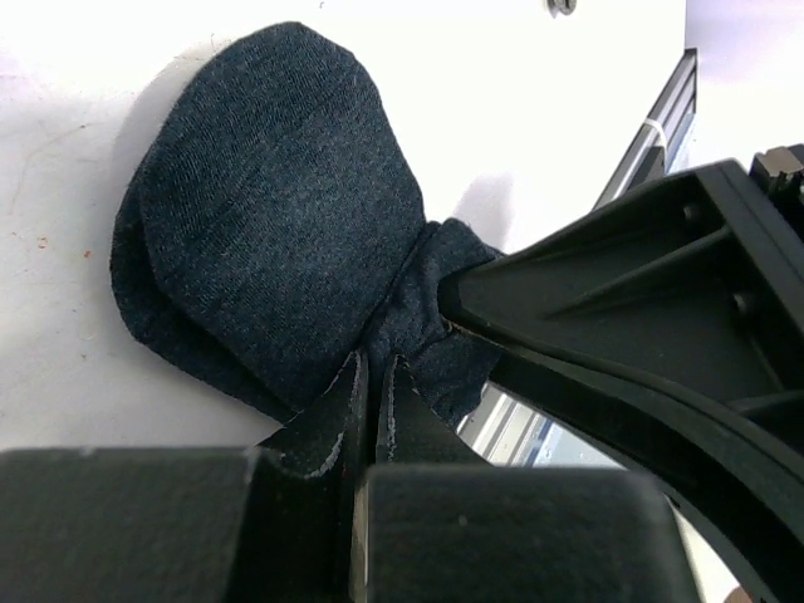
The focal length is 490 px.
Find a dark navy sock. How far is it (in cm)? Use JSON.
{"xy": [274, 250], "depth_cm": 11.6}
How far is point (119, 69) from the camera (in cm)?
9.2
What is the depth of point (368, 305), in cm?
14.4
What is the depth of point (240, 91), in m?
0.104
